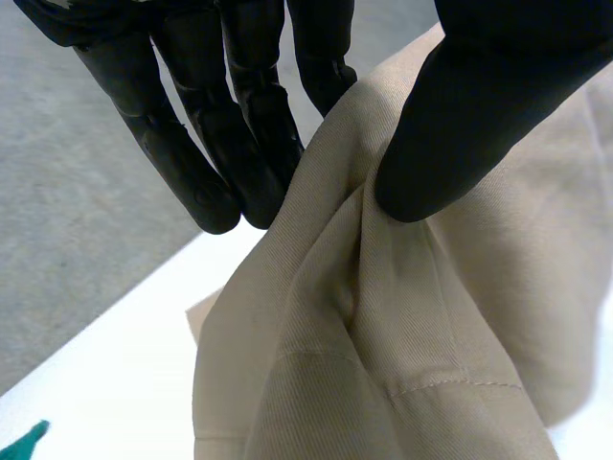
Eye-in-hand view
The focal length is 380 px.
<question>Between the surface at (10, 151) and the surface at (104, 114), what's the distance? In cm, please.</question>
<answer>13.3 centimetres</answer>
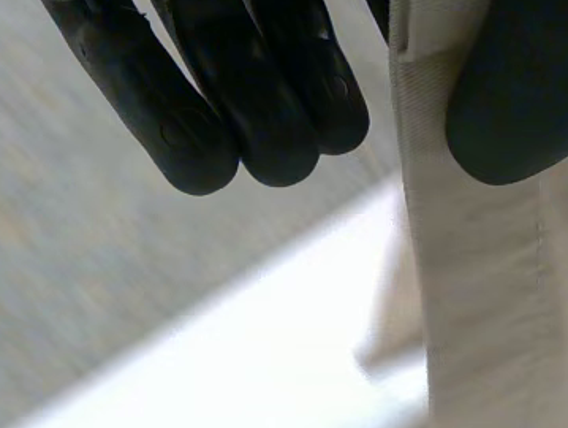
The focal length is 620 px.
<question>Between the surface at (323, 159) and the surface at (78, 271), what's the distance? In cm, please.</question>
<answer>24.1 centimetres</answer>
